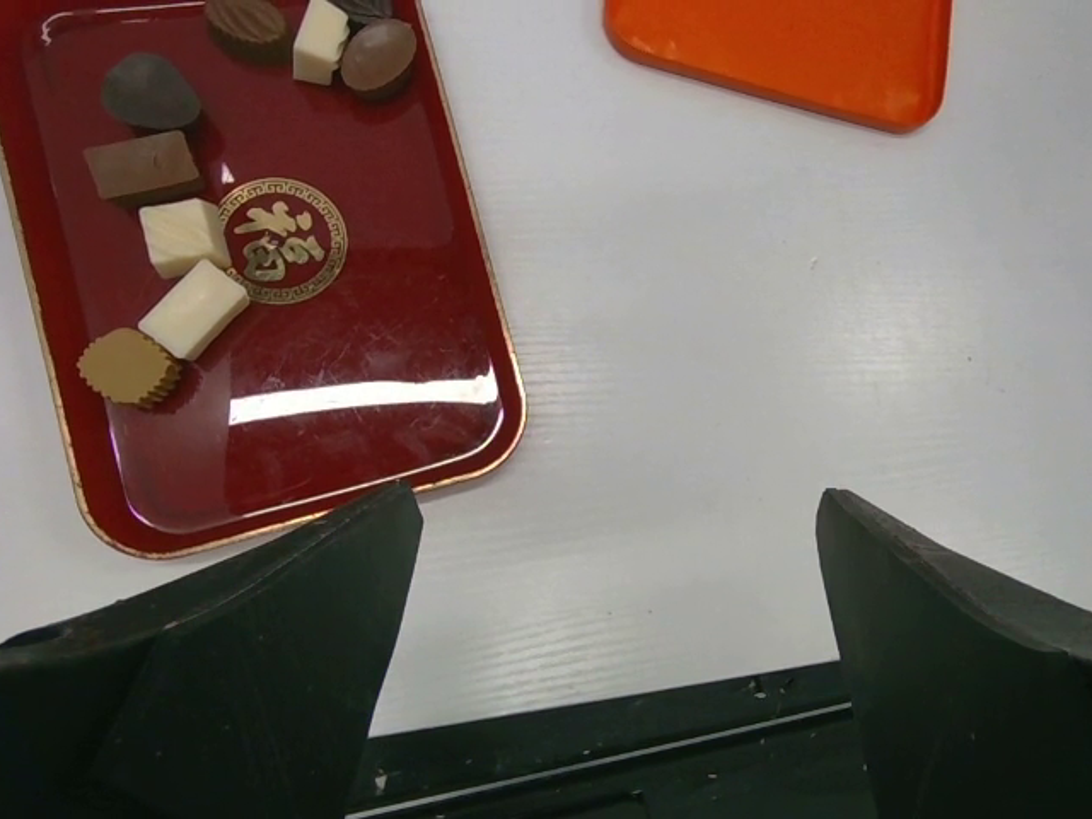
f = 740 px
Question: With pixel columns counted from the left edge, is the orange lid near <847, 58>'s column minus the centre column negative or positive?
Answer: Positive.

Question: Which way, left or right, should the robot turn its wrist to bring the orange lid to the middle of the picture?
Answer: Right.

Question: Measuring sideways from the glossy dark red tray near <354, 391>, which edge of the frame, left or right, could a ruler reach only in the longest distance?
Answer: Right.

